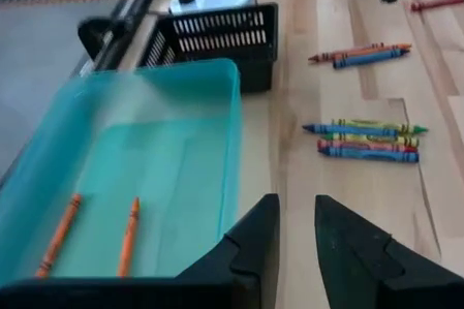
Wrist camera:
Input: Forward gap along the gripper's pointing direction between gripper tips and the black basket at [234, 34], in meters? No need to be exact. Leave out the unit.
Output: 0.36
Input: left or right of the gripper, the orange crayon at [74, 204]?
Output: left
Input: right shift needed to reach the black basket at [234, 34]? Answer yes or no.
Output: no
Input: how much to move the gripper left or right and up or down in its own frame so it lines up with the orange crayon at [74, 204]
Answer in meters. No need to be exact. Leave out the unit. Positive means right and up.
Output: (-0.20, -0.10)
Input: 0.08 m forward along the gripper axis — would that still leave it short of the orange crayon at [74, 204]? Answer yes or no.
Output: yes
